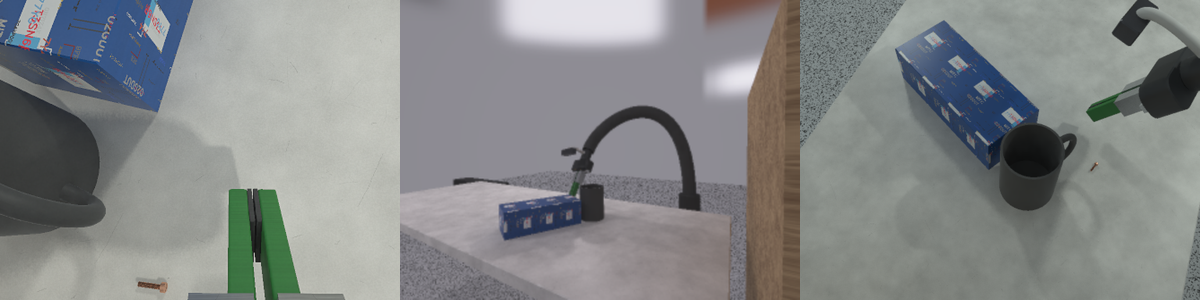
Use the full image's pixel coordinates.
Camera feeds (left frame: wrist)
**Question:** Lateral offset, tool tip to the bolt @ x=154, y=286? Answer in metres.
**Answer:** About 0.053 m to the left.

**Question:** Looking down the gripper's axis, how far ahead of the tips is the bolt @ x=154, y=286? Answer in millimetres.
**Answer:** About 11 mm along the axis.

